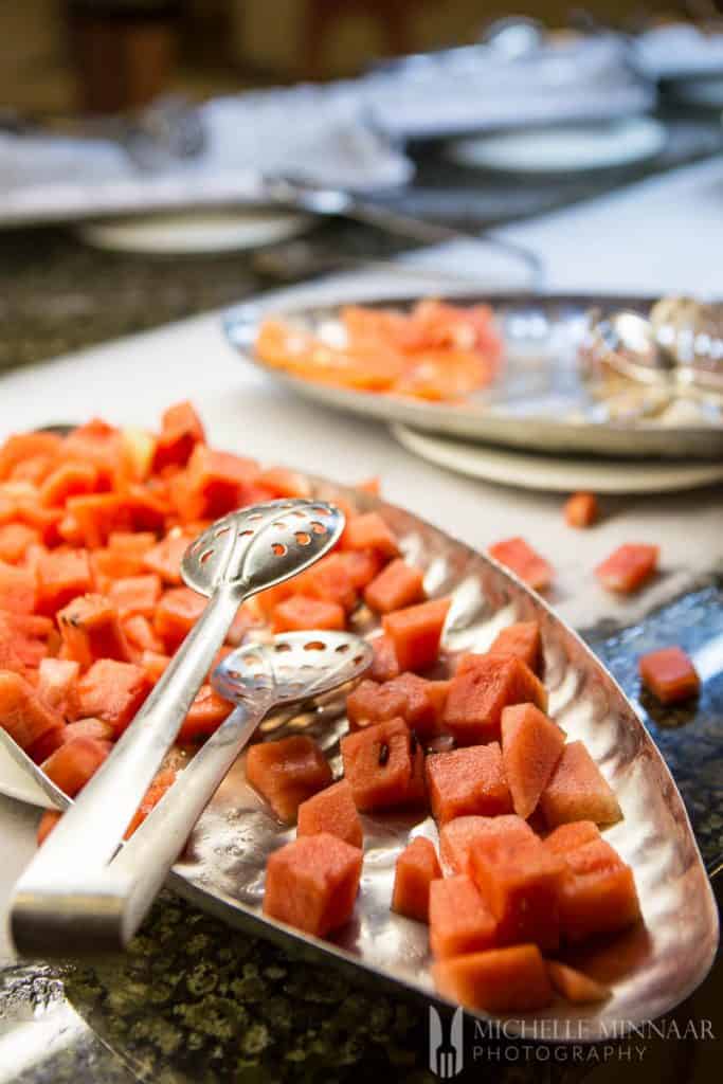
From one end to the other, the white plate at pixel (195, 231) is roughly 21.6cm.
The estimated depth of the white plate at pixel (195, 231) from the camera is 172.4cm.
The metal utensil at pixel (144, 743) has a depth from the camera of 62.7cm.
